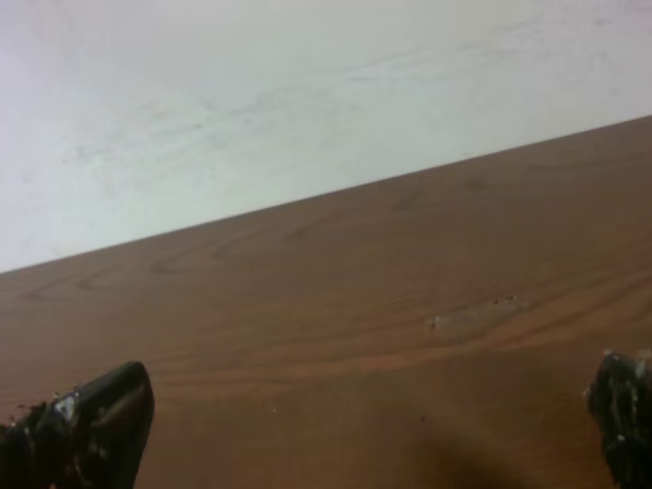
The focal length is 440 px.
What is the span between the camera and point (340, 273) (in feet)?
1.442

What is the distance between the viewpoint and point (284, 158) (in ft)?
1.991

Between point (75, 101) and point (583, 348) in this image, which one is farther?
point (75, 101)

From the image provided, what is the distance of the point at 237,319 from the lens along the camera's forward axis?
43.1cm

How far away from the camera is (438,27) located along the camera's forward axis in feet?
1.650

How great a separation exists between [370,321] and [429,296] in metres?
0.054

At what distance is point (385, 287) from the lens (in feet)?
1.302

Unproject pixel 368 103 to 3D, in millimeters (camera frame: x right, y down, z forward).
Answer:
(56, -178, 556)

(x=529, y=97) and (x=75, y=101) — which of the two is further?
(x=75, y=101)

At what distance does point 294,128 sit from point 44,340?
38.3 cm

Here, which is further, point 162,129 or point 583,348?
point 162,129

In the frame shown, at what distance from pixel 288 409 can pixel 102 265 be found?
1.480ft

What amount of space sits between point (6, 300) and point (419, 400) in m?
0.625

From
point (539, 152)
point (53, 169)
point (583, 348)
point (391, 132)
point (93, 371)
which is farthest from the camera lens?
point (53, 169)

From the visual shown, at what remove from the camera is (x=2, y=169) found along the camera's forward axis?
0.664 meters

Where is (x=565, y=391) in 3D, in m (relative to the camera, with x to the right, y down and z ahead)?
(0.145, 0.089, 0.254)

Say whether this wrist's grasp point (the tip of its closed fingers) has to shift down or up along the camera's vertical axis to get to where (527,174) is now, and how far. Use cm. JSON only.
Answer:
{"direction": "up", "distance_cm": 11.5}

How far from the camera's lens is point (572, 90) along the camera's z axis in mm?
520

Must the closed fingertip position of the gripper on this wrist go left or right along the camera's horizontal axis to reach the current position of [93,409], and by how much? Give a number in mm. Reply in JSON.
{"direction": "left", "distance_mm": 48}

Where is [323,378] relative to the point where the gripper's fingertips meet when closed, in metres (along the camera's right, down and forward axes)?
(-0.008, 0.065, 0.235)

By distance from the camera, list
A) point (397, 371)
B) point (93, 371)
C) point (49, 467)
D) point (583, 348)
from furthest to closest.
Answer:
point (93, 371) → point (397, 371) → point (583, 348) → point (49, 467)

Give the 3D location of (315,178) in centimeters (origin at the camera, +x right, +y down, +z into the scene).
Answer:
(-1.2, -9.2, 61.7)

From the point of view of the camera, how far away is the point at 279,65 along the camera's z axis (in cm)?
54.5

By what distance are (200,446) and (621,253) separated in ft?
1.153

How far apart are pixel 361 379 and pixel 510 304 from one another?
0.415 ft

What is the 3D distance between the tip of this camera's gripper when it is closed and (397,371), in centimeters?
22.9

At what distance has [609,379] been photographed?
0.278 ft
